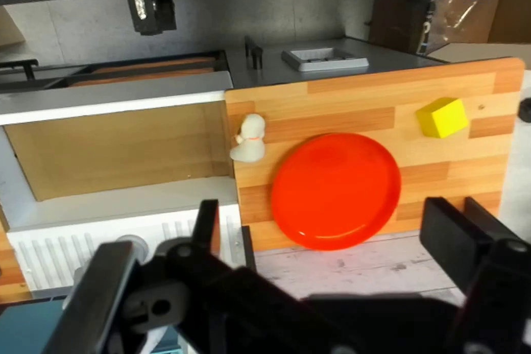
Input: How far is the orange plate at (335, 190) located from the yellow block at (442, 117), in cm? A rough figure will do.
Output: 16
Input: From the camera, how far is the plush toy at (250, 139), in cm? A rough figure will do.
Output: 45
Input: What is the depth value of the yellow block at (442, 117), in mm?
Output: 464
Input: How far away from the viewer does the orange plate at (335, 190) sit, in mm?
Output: 525
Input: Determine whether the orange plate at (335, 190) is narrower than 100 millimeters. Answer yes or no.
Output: no
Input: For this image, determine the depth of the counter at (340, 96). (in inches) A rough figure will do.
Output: 19
